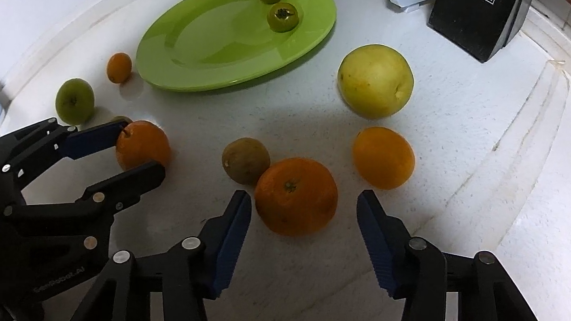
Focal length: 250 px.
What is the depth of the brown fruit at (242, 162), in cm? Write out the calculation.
Actual size ≈ 2.8 cm
Endpoints: (231, 179), (259, 141)
Size in the image = √((259 - 231)² + (179 - 141)²) = 47 px
Depth = focal length × actual size / size in the image = 250 × 2.8 / 47 = 14.9 cm
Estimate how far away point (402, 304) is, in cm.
10.3
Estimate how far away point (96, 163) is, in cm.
16.5
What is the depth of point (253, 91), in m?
0.197
